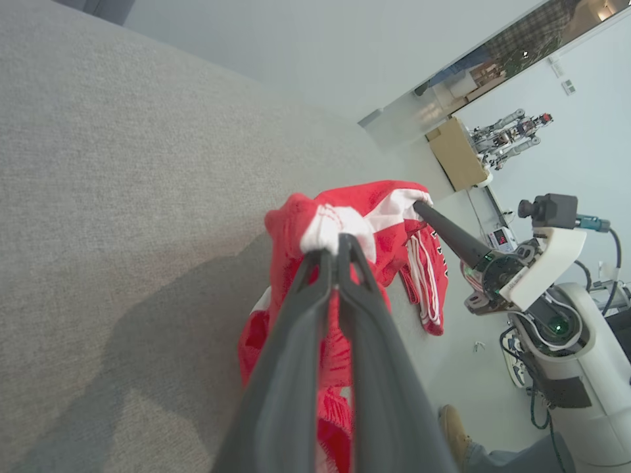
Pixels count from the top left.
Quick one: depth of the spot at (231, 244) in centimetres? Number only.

27.5

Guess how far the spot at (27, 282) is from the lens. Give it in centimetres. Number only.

16.8

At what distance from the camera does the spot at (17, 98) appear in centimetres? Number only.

19.6

